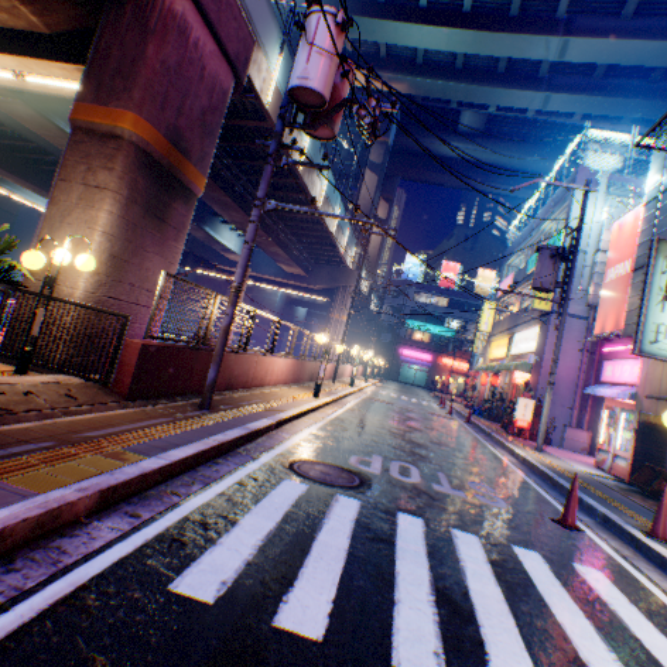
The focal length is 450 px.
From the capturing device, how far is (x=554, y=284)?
15953mm

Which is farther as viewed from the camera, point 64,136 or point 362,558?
point 64,136

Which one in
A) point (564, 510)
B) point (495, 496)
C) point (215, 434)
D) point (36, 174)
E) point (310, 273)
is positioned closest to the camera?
point (215, 434)

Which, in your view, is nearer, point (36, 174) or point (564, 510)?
point (564, 510)

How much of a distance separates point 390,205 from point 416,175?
471cm

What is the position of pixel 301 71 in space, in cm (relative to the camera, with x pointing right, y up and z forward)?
(-58, 478, 796)

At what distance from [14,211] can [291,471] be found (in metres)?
61.7

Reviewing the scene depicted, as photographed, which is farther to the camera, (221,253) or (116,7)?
(221,253)

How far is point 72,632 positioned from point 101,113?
8.79 metres

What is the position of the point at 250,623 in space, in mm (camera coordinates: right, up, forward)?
(-524, -1846, 3033)

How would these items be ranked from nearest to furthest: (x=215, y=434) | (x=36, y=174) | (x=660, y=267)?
1. (x=215, y=434)
2. (x=660, y=267)
3. (x=36, y=174)

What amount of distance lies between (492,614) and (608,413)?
13590mm

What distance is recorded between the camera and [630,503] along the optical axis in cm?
966

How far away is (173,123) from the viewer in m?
9.39

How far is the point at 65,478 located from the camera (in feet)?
13.3

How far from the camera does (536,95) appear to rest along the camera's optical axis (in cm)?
3121

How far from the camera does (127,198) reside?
345 inches

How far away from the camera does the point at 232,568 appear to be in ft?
12.0

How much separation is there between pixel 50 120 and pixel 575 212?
74.2 feet

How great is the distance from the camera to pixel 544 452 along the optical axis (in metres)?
15.7

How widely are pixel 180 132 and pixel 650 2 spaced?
28.8 m

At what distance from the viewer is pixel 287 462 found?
23.5ft

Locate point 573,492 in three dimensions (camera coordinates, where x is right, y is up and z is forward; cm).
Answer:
(389, -256, 742)
